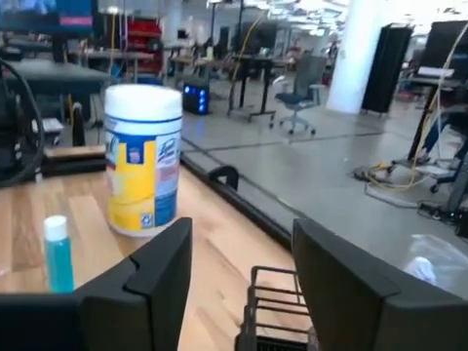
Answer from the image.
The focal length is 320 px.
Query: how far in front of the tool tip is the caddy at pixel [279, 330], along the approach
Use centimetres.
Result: about 16.9 cm
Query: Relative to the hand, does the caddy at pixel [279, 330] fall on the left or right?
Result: right
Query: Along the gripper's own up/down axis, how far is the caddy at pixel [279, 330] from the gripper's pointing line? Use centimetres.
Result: 22.3 cm down
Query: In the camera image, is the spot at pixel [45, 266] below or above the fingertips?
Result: below
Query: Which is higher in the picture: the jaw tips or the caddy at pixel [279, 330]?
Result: the jaw tips
